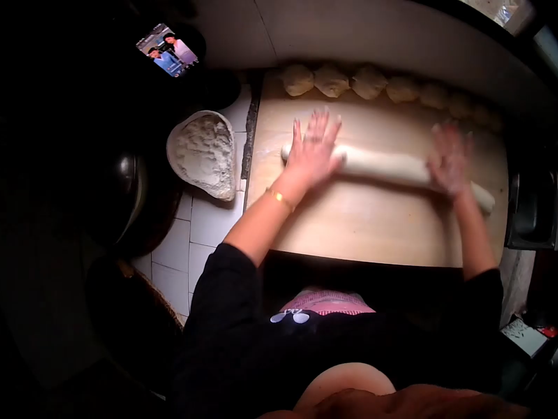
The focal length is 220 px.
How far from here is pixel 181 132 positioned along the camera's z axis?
1.485 feet

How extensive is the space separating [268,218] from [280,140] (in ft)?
0.728

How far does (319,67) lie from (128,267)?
0.801 m

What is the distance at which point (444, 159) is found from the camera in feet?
1.107

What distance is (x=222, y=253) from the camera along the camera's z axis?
347 millimetres

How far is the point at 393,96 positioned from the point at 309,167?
1.003 feet

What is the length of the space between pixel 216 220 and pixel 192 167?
0.489ft

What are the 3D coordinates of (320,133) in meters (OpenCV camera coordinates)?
(0.081, -0.146, 0.394)

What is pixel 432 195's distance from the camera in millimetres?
411

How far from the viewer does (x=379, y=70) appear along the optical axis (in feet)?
1.337

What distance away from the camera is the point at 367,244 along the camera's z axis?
1.528ft

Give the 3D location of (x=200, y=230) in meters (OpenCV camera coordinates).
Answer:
(-0.206, 0.056, 0.542)

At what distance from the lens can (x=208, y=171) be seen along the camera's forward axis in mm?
479

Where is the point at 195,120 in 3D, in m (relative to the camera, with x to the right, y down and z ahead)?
(-0.193, -0.207, 0.440)

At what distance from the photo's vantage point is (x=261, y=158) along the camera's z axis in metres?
0.507

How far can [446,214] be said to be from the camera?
408 millimetres
